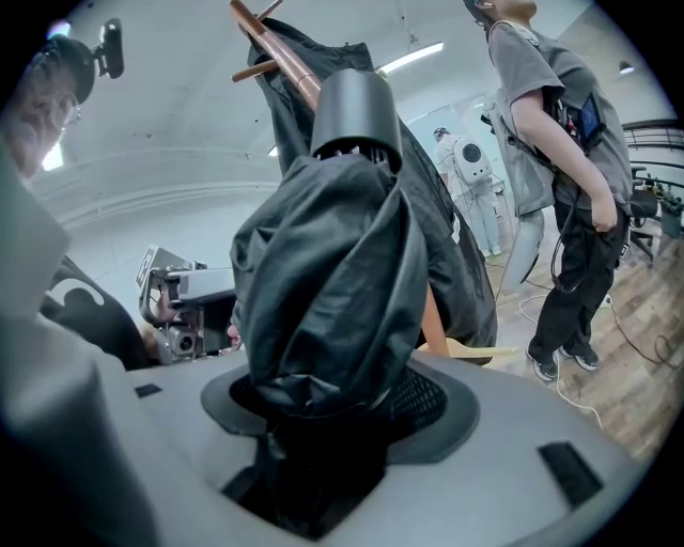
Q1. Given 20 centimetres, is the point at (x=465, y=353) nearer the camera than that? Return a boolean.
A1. False

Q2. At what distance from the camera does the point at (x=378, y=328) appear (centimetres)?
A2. The depth is 6.7 centimetres.

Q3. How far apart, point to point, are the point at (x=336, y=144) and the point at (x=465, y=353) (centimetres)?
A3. Around 40.5 centimetres.

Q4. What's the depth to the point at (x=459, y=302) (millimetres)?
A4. It's 219 millimetres away.

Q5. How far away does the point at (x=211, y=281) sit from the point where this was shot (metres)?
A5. I'd estimate 0.130 metres.

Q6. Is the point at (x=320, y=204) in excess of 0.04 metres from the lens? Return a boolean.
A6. True

